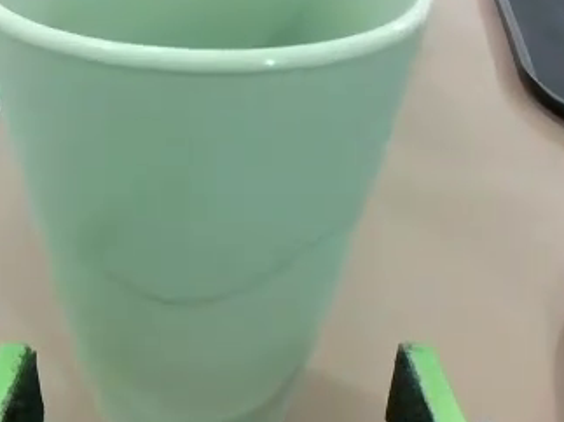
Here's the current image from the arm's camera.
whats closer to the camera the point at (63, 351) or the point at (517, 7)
point at (63, 351)
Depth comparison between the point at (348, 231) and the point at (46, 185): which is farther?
point at (348, 231)
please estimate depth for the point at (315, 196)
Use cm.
11.1
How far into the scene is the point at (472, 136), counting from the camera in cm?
36.7
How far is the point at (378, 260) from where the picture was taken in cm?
28.7
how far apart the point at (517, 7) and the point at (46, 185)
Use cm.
51.4
